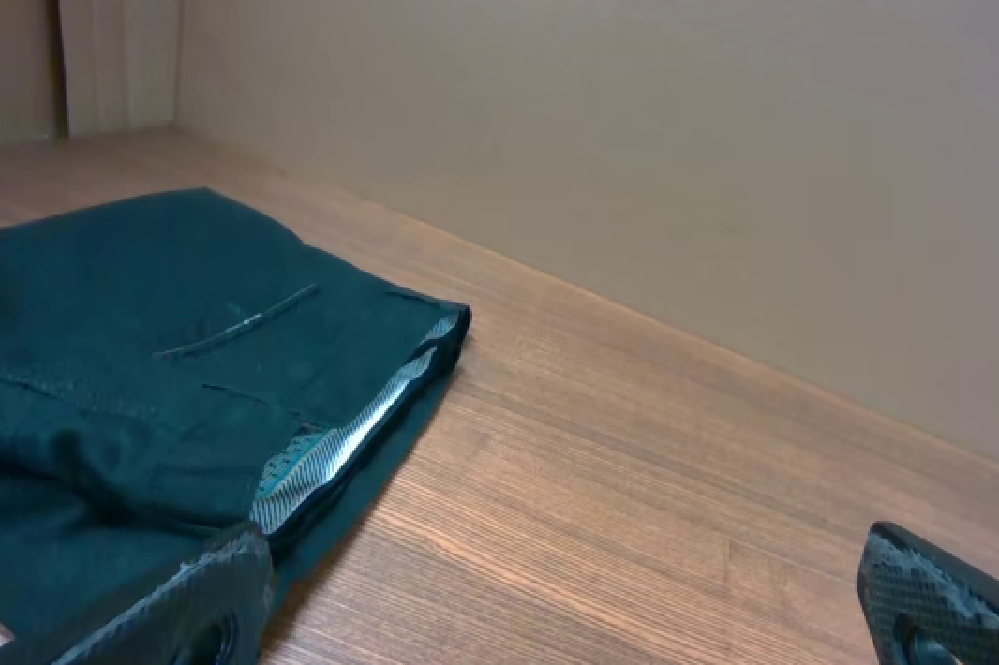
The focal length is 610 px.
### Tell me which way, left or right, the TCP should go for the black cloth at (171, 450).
Left.

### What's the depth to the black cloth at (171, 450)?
23.3 centimetres.

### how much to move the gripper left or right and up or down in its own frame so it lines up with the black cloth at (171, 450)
Left by 15.4 centimetres, down by 6.9 centimetres.

